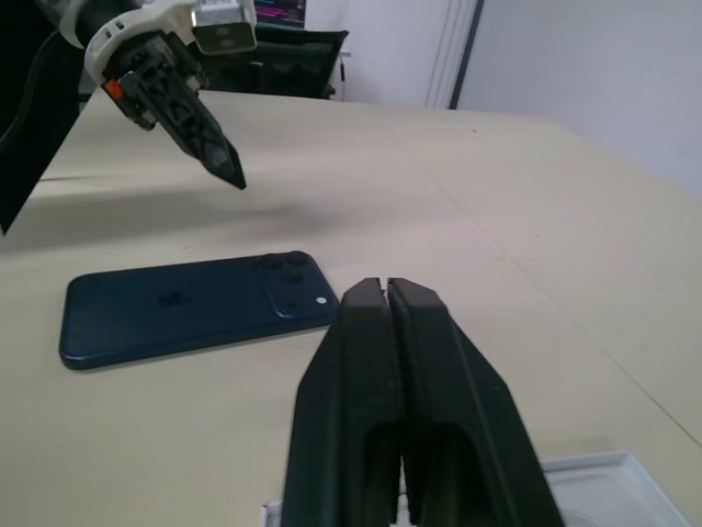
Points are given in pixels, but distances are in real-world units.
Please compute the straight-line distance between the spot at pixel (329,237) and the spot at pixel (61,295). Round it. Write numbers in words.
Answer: Seven inches.
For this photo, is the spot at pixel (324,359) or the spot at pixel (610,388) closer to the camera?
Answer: The spot at pixel (324,359).
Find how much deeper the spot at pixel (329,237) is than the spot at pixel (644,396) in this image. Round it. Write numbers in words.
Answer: Four inches.
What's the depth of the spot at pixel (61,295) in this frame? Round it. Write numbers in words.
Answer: Ten inches.
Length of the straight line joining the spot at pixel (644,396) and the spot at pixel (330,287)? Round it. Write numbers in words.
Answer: Eight inches.
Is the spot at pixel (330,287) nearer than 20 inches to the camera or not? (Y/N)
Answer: Y.
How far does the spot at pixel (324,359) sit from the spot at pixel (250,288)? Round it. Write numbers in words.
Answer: Eight inches.
